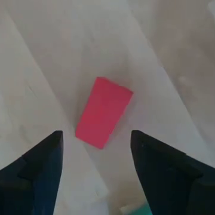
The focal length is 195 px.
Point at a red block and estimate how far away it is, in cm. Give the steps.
Location: (104, 112)
Edge pixels: (86, 142), (115, 84)
Size in the image = sqrt((115 - 86)^2 + (142 - 84)^2) = 65 px
True size ≈ 5.9 cm
Distance = focal length * true size / size in the image = 195 * 5.9 / 65 = 17.7 cm
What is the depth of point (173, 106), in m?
0.16
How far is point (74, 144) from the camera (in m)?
0.19
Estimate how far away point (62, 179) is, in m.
0.19
